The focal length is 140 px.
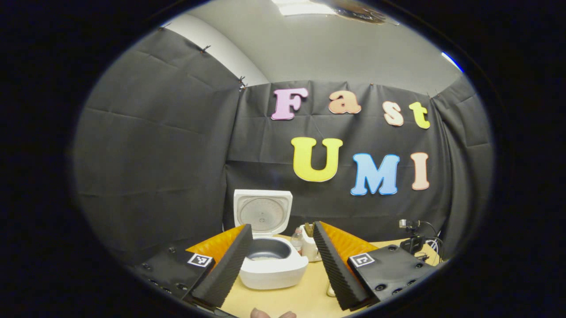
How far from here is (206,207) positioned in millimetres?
870

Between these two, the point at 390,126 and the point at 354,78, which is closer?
the point at 390,126

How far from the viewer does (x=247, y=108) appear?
1.20m

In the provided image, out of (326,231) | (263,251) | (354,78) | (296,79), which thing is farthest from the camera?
(296,79)

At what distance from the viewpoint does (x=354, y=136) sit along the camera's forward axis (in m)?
0.91

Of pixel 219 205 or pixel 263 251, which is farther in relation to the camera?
pixel 219 205

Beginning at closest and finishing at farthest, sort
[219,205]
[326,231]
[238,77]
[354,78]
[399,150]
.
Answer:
[326,231] < [399,150] < [219,205] < [238,77] < [354,78]

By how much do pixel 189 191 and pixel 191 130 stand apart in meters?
0.45

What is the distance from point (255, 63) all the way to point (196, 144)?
2.77 m

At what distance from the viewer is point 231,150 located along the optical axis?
1132 mm

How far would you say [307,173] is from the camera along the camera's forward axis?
96.6 cm

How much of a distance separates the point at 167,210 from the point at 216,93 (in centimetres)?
103.1

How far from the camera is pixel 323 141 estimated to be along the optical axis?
96.9cm

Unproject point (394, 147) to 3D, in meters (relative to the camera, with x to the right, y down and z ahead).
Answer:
(0.812, -0.114, 0.789)

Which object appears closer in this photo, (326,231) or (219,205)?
(326,231)

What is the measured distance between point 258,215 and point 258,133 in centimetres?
75.0

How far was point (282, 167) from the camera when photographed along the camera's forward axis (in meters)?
1.02

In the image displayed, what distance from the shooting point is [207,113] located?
0.89 meters

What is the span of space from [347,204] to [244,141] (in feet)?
3.17

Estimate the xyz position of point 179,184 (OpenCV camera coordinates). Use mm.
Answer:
(-622, 160, 680)

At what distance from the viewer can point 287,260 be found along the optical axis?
0.38 meters

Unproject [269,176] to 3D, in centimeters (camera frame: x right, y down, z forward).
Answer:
(-10.0, 12.9, 103.1)

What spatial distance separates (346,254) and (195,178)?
96.3cm
